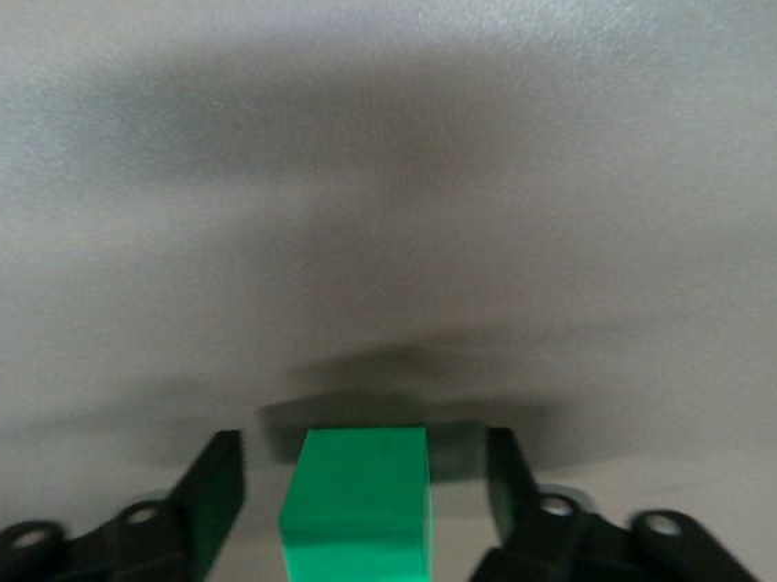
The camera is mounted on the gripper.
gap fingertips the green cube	0.03 m.
